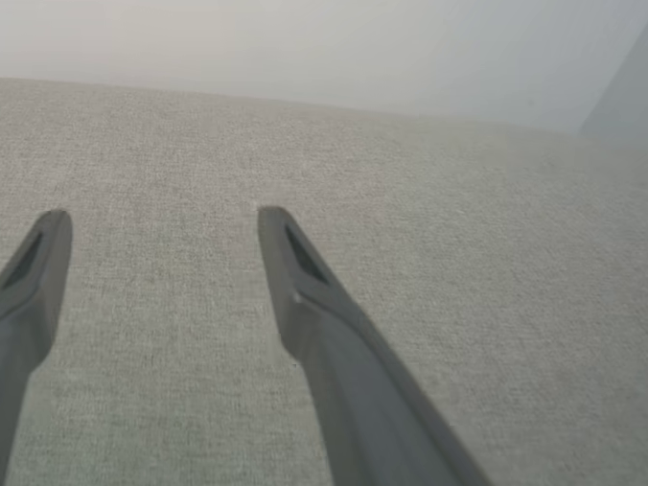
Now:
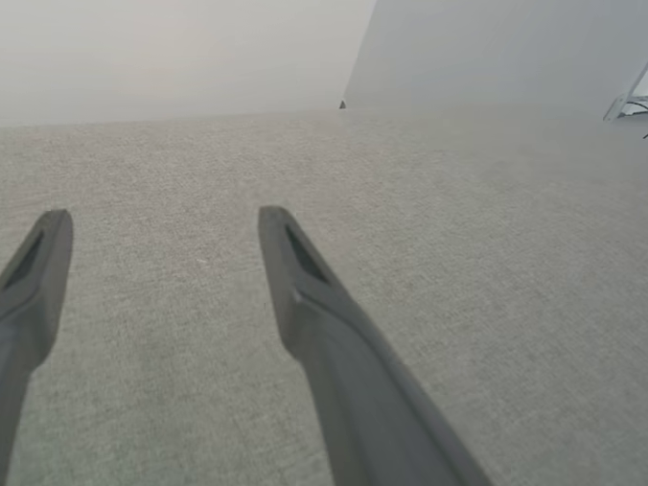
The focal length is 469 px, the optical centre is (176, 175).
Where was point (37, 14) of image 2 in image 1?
[302, 15]
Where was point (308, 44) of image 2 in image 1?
[548, 68]
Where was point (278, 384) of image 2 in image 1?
[520, 294]
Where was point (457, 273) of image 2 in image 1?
out of view
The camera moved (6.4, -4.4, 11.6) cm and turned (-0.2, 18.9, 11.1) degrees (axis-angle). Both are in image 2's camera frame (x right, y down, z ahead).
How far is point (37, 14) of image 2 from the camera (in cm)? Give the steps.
Same point in image 1: (302, 15)
Lens distortion: small
Corrected for the turn = (302, 15) rotated by (0.2, -18.9, -11.1) degrees = (113, 11)
Shift in x = 113 − 37 = 76 px
Pixels from centre = 113 − 176 = -63 px
Depth = (focal length × move right − pixels from centre × move ahead) ÷ shift = (469 × 6.4 − (-63) × 11.6) ÷ 76 = (3001.6 − (-730.8)) ÷ 76 = 3732.4 ÷ 76 = 49.1 cm
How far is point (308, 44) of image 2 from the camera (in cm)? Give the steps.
Same point in image 1: (548, 68)
Lens distortion: too large to triangulate
Depth by eye ≈ 64.1 cm
